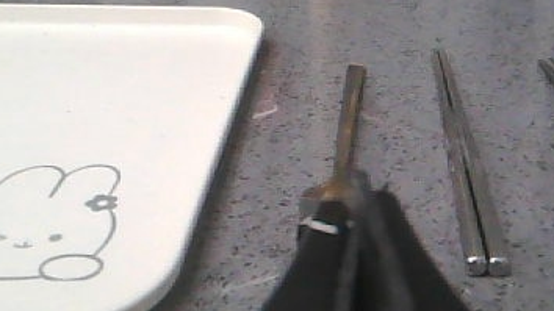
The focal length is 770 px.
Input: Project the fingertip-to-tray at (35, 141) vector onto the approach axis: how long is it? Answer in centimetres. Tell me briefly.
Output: Looks like 20.1 cm.
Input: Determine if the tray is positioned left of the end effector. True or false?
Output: true
